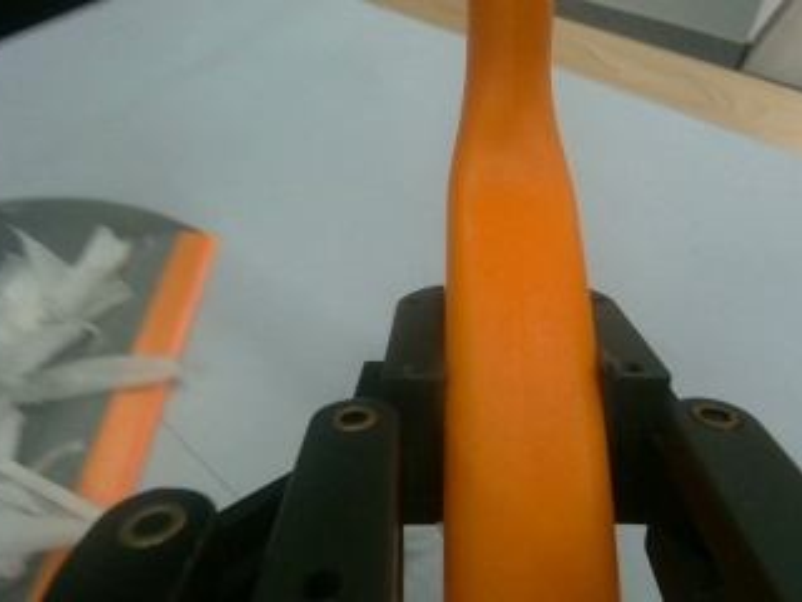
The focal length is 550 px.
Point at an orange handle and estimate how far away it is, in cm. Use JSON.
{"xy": [530, 492], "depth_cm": 7.1}
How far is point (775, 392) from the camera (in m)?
0.206
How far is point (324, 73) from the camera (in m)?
0.354
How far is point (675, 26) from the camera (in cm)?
154.8
